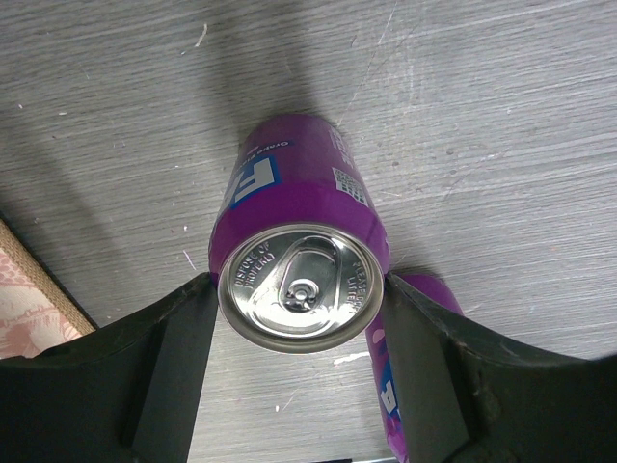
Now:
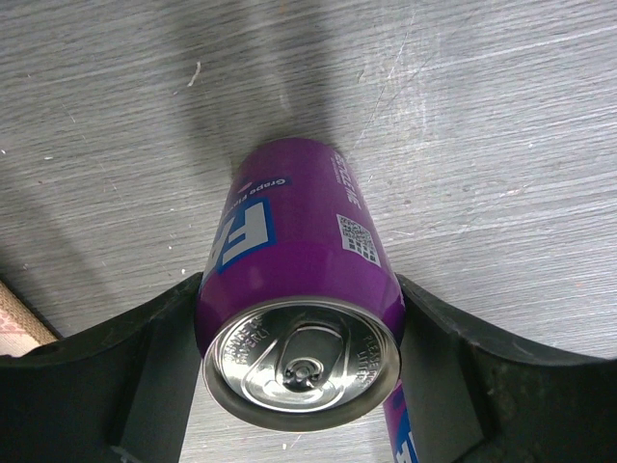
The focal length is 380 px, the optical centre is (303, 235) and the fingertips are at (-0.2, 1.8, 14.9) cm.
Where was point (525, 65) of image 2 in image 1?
[504, 33]
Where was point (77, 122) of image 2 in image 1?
[91, 79]
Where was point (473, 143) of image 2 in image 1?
[456, 107]
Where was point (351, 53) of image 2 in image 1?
[345, 19]
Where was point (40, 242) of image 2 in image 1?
[52, 197]
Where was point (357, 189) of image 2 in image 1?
[350, 154]
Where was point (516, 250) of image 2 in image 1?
[496, 213]
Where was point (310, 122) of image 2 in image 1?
[307, 84]
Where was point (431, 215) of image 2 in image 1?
[417, 177]
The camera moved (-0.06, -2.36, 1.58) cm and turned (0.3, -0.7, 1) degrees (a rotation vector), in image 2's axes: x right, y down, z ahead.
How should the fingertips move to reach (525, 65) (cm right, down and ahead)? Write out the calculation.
Same point in image 1: (504, 33)
Lens distortion: small
With the camera's turn undone = (504, 33) rotated by (-0.3, 0.7, -1) degrees = (506, 31)
Parallax in y = 31 - 65 = -34 px
Pixels from centre = 31 - 235 = -204 px
Depth = (focal length * move down - pixels from centre * move ahead) / parallax = (380 * (-2.36) - (-204) * 1.58) / (-34) = (-896.8 - (-322.32)) / (-34) = -574.48 / (-34) = 16.9 cm
Right of the camera ≈ 10.0 cm
Down from the camera ≈ -7.7 cm
From the fingertips = (right, down, depth) - fingertips = (10.0, -7.7, 16.9) - (-0.2, 1.8, 14.9) = (10.2, -9.5, 2.0) cm
If I closed now, would that point be between the fingertips? no
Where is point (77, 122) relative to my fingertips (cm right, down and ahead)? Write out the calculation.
Same point in image 1: (91, 79)
Lens distortion: small
With the camera's turn undone = (91, 79) rotated by (-0.3, 0.7, -1) degrees = (95, 86)
Parallax in y = 86 - 122 = -36 px
Pixels from centre = 86 - 235 = -149 px
Depth = (focal length * move down - pixels from centre * move ahead) / parallax = (380 * (-2.36) - (-149) * 1.58) / (-36) = (-896.8 - (-235.42)) / (-36) = -661.38 / (-36) = 18.4 cm
Right of the camera ≈ -11.1 cm
Down from the camera ≈ -5.5 cm
From the fingertips = (right, down, depth) - fingertips = (-11.1, -5.5, 18.4) - (-0.2, 1.8, 14.9) = (-10.9, -7.3, 3.5) cm
If I closed now, would that point be between the fingertips? no
